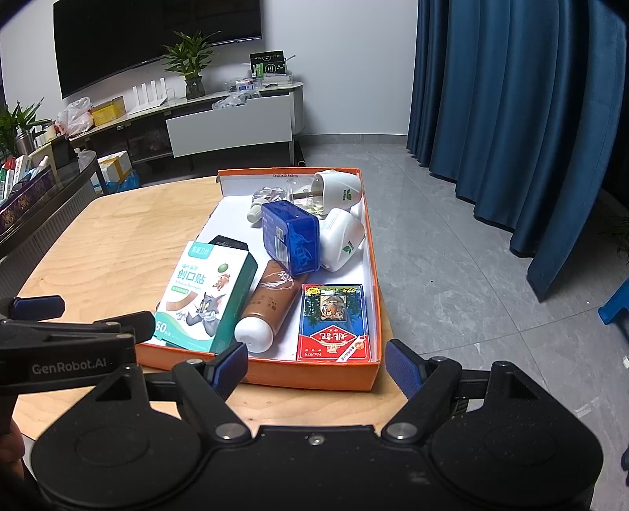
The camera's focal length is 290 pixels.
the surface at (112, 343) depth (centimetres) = 10
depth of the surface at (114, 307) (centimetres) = 29
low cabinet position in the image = (232, 117)
